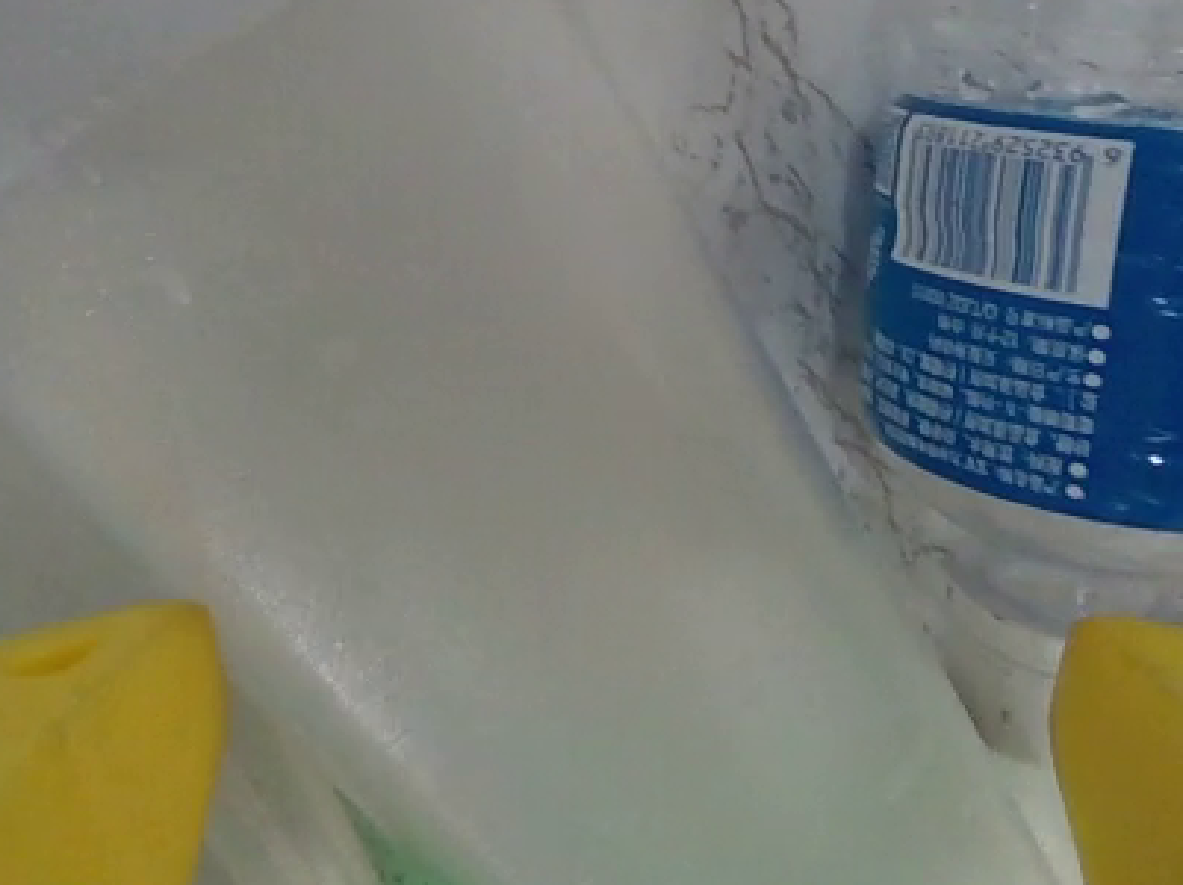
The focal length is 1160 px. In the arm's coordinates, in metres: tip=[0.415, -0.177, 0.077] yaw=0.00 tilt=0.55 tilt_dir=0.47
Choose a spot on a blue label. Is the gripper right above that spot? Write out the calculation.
Blue label: pixel (1149, 320)
Going straight down, the gripper lands at: (397, 400)
Offset right in the image ≈ 0.066 m
Offset up in the image ≈ 0.018 m
Image right, in the arm's axes = (cos(yaw), sin(yaw)) = (cos(0.00), sin(0.00)) = (1.000, 0.000)
Image up, in the arm's axes = (-sin(yaw), cos(yaw)) = (0.000, 1.000)
Move = offset right × image right + offset up × image up = 0.066 × (1.000, 0.000) + 0.018 × (0.000, 1.000) = (0.066, 0.018) m
Goal = tip + move = (0.415, -0.177) + (0.066, 0.018) = (0.481, -0.159) m
Length of the move = √(0.066² + 0.018²) = 0.068 m
Lined up (within 0.02 m)? 0.068 ≥ 0.02, so no
